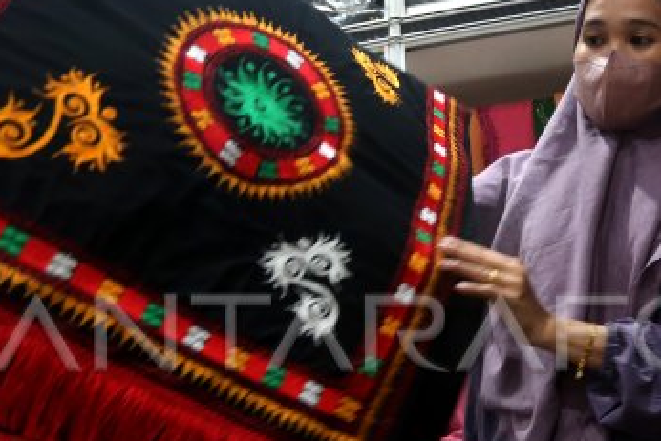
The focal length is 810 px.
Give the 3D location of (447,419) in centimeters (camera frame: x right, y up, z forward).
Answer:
(11, -19, 73)

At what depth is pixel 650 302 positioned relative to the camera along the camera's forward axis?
94 centimetres

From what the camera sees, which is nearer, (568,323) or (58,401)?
(58,401)

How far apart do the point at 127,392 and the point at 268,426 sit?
0.37ft

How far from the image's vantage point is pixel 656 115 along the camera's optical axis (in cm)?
108

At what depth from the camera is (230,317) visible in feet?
2.17

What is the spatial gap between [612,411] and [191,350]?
481 mm

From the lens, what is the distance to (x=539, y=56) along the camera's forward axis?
6.90 feet

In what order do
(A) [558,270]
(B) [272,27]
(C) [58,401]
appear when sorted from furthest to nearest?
(A) [558,270]
(B) [272,27]
(C) [58,401]

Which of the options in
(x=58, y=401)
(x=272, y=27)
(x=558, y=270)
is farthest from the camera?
(x=558, y=270)

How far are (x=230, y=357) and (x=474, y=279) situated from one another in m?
0.24

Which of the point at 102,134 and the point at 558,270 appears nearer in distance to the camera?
the point at 102,134

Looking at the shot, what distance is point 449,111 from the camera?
87cm

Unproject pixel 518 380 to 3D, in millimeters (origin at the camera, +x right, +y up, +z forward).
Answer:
(233, -198, 964)

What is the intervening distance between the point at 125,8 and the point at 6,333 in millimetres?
272

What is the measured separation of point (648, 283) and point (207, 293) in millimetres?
579

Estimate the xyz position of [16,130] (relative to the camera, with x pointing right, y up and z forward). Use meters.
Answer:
(-0.22, 0.06, 0.63)

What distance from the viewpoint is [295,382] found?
67cm

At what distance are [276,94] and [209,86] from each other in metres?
0.06

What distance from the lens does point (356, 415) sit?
683 mm

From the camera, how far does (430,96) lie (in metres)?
0.87

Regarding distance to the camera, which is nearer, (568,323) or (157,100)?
(157,100)

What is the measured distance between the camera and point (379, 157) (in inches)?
30.0
